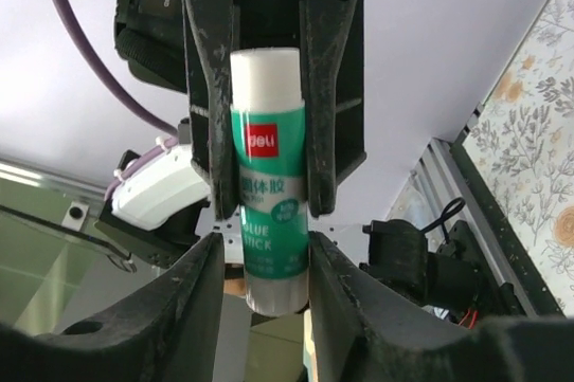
Prompt: Would a ruler show the glue stick as wider than 3cm? Return a boolean.
Response: false

Prompt: Give an estimate of the overall length of the glue stick. Answer in centimeters. No need to be exact.
Response: roughly 7cm

